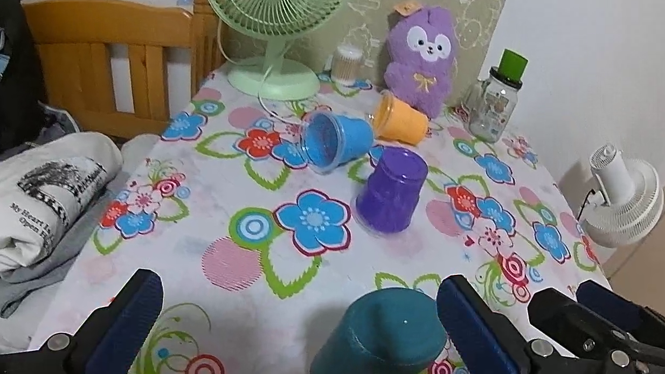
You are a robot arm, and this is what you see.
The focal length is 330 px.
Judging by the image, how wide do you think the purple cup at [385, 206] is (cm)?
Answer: roughly 6.0 cm
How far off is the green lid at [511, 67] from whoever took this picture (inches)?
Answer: roughly 19.8 in
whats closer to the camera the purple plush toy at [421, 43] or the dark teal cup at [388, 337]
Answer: the dark teal cup
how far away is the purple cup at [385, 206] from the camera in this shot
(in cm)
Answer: roughly 33.6 cm
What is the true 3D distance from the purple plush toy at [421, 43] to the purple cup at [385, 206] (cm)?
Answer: roughly 38.8 cm
